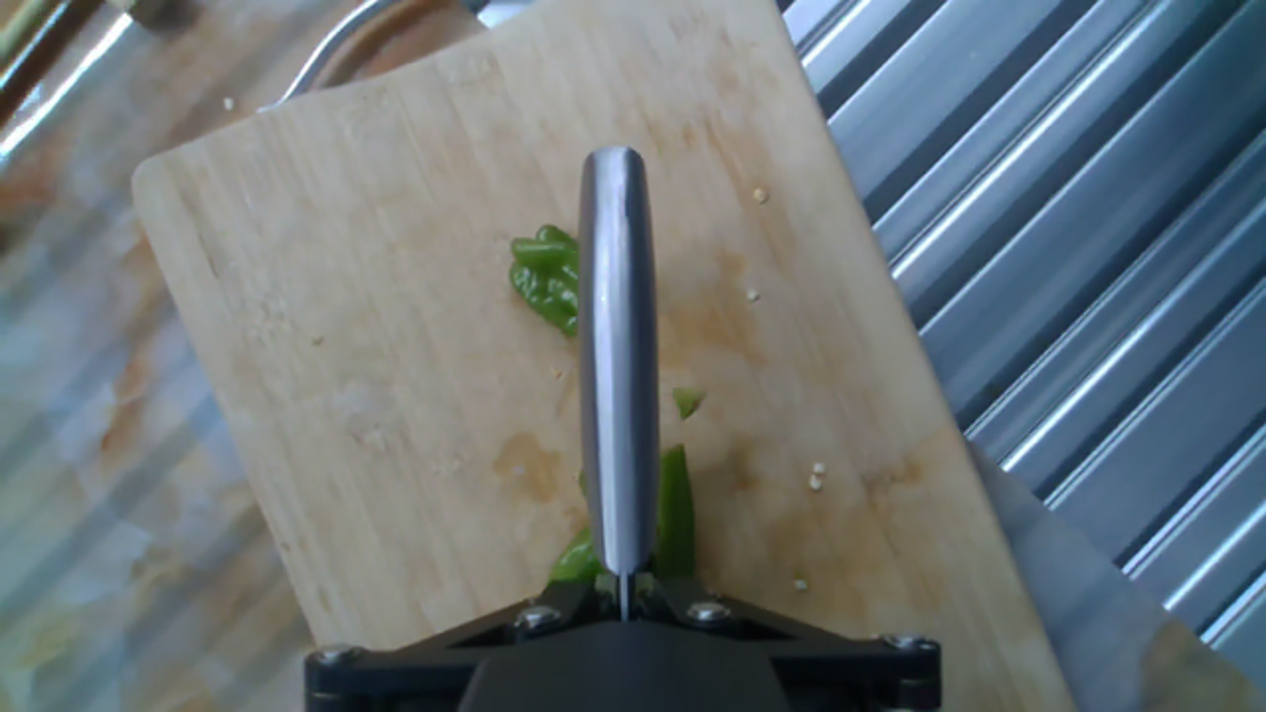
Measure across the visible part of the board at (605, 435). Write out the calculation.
Actual size ~ 23.3 cm
Opposite edges: (287, 567), (903, 312)
Apparent size = sqrt((903 - 287)**2 + (567 - 312)**2) = 667 px
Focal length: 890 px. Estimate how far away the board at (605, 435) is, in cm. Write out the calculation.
Depth = focal length * actual size / apparent size = 890 * 23.3 / 667 = 31.1 cm
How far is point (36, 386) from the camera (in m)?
0.332
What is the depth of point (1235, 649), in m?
0.332
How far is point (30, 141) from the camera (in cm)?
33.3
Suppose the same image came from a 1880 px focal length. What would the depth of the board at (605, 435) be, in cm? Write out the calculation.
Depth = focal length * actual size / apparent size = 1880 * 23.3 / 667 = 65.7 cm
